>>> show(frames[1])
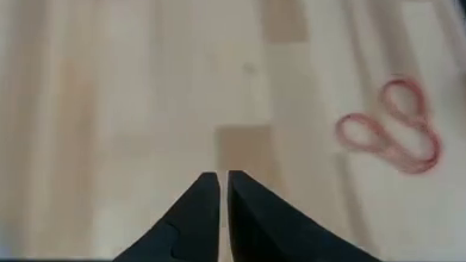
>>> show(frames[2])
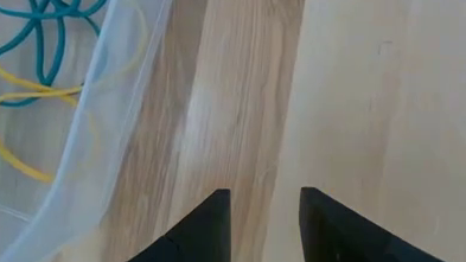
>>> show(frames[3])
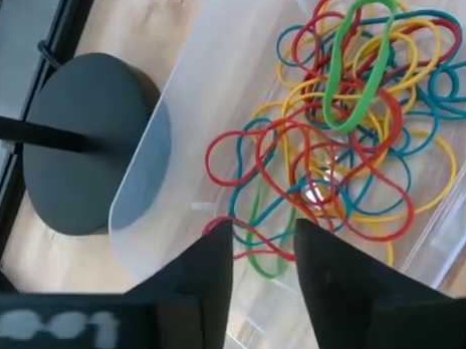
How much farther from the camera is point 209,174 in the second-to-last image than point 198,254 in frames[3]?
95 millimeters
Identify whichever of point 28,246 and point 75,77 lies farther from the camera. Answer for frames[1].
point 75,77
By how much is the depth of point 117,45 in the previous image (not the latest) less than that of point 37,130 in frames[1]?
99 millimeters
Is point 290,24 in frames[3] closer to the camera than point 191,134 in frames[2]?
no
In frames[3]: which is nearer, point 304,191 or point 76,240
point 304,191
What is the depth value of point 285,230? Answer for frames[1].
72 millimeters
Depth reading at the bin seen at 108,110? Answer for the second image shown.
180 millimeters
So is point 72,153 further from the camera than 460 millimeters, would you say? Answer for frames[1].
no
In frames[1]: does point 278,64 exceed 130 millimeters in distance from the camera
yes
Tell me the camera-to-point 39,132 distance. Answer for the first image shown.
279 millimeters
